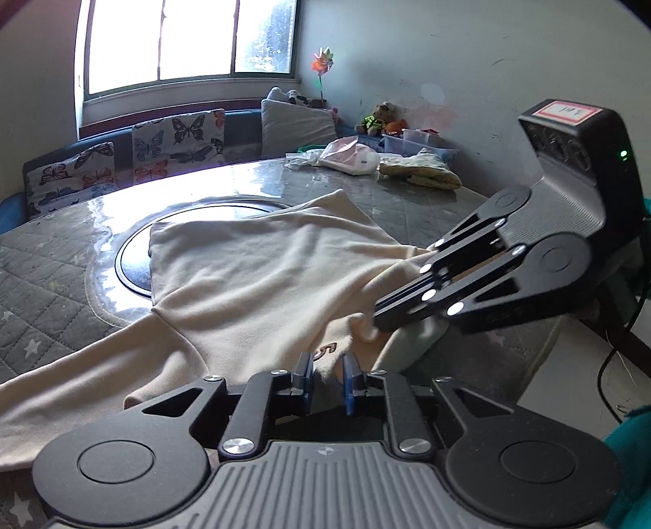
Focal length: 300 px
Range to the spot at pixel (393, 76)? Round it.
~178 cm.
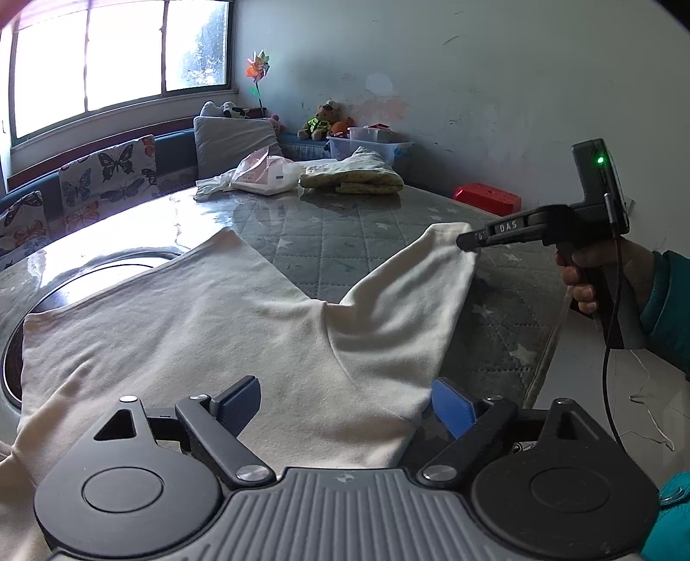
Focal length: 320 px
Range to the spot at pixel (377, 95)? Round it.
~163 cm.
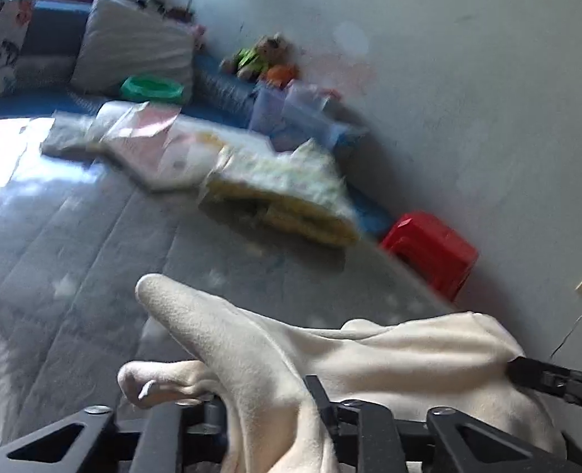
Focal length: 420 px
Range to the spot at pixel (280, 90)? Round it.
~166 cm.
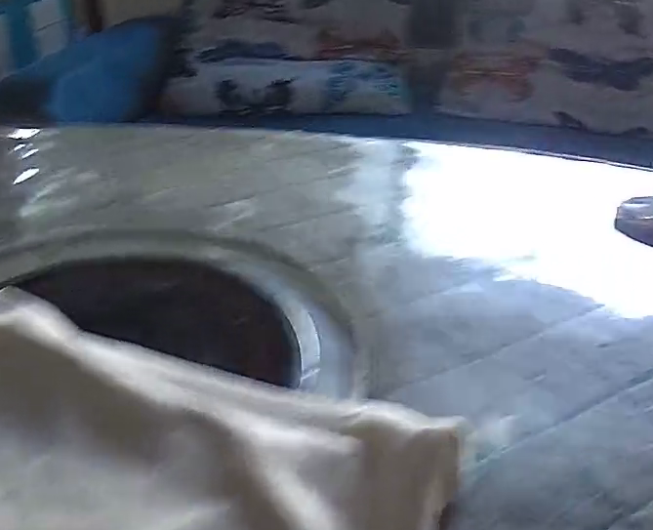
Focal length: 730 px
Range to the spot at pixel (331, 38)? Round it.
~179 cm.
